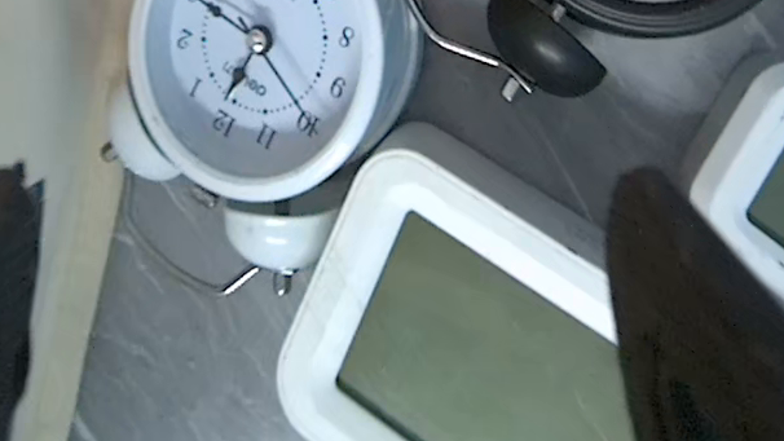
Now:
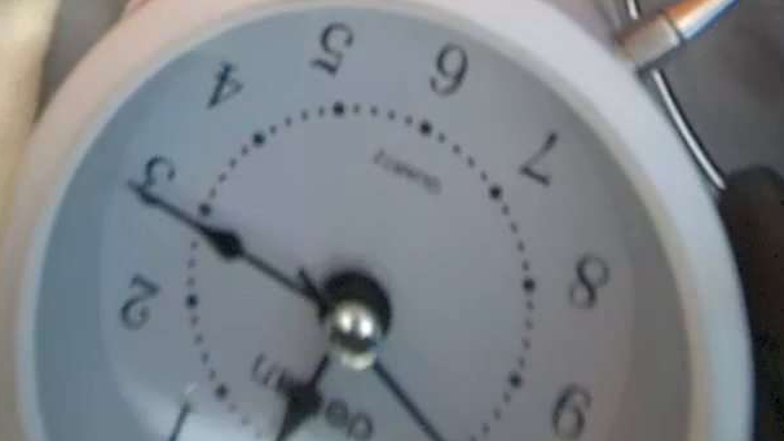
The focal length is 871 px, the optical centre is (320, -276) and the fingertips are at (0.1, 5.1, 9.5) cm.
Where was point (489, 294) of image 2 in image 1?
[311, 39]
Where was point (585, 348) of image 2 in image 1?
[343, 63]
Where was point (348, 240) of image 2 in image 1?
[260, 12]
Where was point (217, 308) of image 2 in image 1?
[212, 41]
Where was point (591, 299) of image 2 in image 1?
[347, 44]
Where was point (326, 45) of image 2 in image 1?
out of view
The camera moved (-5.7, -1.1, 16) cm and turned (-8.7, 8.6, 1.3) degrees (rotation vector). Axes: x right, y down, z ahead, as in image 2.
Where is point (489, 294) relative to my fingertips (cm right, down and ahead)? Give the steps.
Same point in image 1: (311, 39)
Lens distortion: small
With the camera's turn undone = (311, 39) rotated by (8.7, -8.6, -1.3) degrees = (187, -100)
Shift in y = -100 - 294 = -394 px
Pixels from centre = -100 - (-276) = 176 px
Depth = (focal length × move down - pixels from centre × move ahead) / shift = (871 × (-1.1) - 176 × 16) / (-394) = (-958.1 - 2816) / (-394) = -3774.1 / (-394) = 9.6 cm
Right of the camera ≈ 1.9 cm
Down from the camera ≈ 5.9 cm
Offset = (right, down, depth) - fingertips = (1.9, 5.9, 9.6) - (0.1, 5.1, 9.5) = (1.8, 0.8, 0.1) cm
Would the fingertips close on that exact spot? yes
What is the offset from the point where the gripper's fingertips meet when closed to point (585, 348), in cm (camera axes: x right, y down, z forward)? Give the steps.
Same point in image 1: (343, 63)
Lens distortion: small
With the camera's turn undone = (343, 63) rotated by (8.7, -8.6, -1.3) degrees = (219, -79)
Shift in y = -79 - 348 = -427 px
Pixels from centre = -79 - (-276) = 197 px
Depth = (focal length × move down - pixels from centre × move ahead) / shift = (871 × (-1.1) - 197 × 16) / (-427) = (-958.1 - 3152) / (-427) = -4110.1 / (-427) = 9.6 cm
Right of the camera ≈ 2.9 cm
Down from the camera ≈ 6.5 cm
Offset = (right, down, depth) - fingertips = (2.9, 6.5, 9.6) - (0.1, 5.1, 9.5) = (2.8, 1.4, 0.1) cm
Would the fingertips close on that exact spot? maybe
